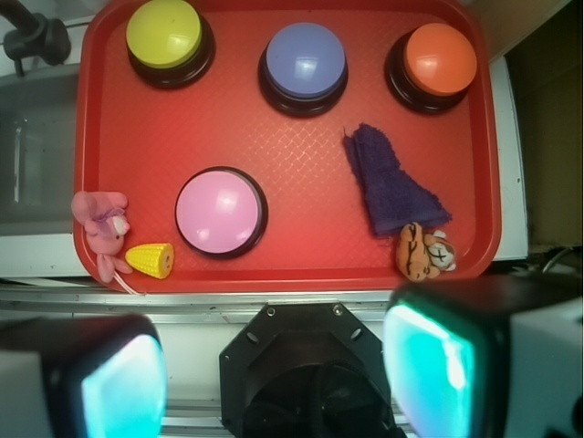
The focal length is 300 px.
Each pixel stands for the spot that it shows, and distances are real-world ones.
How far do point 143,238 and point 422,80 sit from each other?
0.302 m

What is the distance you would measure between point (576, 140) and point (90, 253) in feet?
1.593

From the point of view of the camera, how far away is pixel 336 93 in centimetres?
28.3

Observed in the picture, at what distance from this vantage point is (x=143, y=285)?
0.280 m

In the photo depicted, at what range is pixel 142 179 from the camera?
29.3 cm

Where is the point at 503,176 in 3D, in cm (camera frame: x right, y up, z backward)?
(24.4, 5.1, -31.0)

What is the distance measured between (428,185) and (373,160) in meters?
0.068

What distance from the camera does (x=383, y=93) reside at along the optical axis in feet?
0.995

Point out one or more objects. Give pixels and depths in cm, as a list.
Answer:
- pink button (220,210): 26.2 cm
- purple button (303,62): 26.6 cm

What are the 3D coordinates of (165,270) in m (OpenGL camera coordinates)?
(-0.104, -0.044, -0.278)

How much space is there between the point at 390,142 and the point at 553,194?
18.7 cm

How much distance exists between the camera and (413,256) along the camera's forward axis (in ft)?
0.911

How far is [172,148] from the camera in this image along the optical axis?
0.295 metres

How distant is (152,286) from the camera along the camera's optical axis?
0.918ft

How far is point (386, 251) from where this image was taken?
297 millimetres
